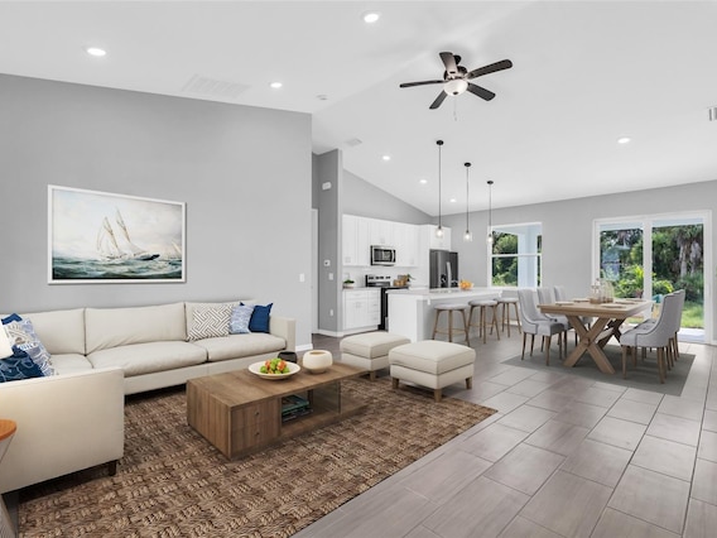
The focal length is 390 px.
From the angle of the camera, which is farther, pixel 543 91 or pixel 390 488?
pixel 543 91

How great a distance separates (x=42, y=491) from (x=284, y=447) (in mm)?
1286

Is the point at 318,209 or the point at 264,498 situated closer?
the point at 264,498

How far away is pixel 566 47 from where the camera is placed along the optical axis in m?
3.72

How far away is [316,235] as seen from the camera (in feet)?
23.7

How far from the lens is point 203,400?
2720 millimetres

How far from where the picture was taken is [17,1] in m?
2.83

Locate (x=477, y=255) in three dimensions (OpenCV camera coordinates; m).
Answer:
(2.73, -0.30, 8.85)

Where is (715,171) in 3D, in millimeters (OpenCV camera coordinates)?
(5303, -1455, 5618)

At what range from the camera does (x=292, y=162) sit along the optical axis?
552cm

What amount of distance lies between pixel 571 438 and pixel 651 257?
5423 mm

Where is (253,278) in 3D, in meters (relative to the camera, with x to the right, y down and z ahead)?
(-1.37, 0.12, 5.17)

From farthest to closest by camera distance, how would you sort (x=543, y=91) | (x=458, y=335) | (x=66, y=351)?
(x=458, y=335)
(x=543, y=91)
(x=66, y=351)

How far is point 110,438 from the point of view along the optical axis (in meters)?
2.27

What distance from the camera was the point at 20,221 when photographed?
377cm

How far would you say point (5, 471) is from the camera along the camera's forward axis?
6.42ft

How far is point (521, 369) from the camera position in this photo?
4.54 m

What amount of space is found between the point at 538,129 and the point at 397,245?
374cm

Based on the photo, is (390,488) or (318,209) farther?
(318,209)

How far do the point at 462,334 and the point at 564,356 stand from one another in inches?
67.5

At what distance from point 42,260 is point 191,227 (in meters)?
1.40

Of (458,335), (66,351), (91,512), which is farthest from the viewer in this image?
(458,335)

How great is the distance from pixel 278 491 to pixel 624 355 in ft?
12.6
